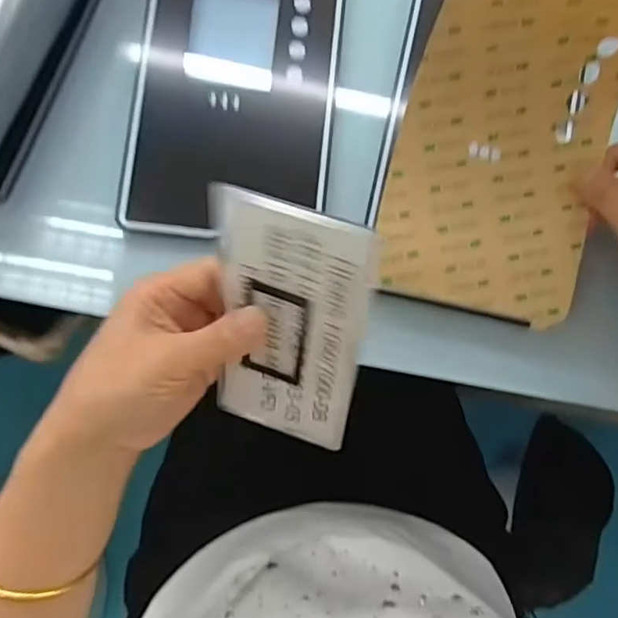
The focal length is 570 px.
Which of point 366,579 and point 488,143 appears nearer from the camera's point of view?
point 488,143

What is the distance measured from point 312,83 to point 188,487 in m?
0.395

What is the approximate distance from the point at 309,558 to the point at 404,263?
0.207 metres

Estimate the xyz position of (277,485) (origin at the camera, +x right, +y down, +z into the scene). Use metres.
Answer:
(-0.029, 0.180, 0.587)

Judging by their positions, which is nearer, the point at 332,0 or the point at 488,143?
the point at 488,143

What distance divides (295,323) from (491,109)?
180 millimetres

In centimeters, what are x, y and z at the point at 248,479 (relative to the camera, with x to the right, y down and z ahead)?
(-5.7, 17.1, 58.1)

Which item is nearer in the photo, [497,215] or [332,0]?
[497,215]

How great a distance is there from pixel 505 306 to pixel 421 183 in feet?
0.302

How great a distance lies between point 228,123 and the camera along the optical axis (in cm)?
38.9

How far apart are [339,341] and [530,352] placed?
0.554 ft

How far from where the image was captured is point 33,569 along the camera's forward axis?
306mm

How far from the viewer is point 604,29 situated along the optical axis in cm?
30.7

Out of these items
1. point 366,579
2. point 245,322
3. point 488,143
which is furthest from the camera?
point 366,579

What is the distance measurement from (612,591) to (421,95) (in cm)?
74.2

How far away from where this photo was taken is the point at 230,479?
0.578 meters

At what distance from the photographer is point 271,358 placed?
1.025 ft

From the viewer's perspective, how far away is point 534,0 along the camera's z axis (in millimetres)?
294

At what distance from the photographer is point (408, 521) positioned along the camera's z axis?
1.686 feet

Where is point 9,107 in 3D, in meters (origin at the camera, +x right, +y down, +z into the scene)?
(-0.174, -0.119, 0.363)

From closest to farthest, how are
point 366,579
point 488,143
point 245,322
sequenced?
point 245,322, point 488,143, point 366,579

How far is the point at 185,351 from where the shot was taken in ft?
0.938

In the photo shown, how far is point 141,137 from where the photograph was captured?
0.385 metres
